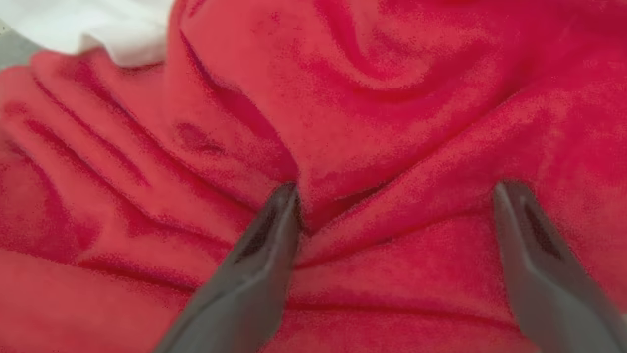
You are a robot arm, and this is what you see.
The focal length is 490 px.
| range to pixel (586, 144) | 91 mm. |
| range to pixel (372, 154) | 98 mm. |
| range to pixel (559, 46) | 91 mm. |
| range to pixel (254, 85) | 104 mm. |
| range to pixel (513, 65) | 93 mm. |
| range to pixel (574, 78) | 90 mm. |
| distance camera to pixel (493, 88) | 94 mm. |
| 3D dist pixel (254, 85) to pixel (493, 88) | 49 mm. |
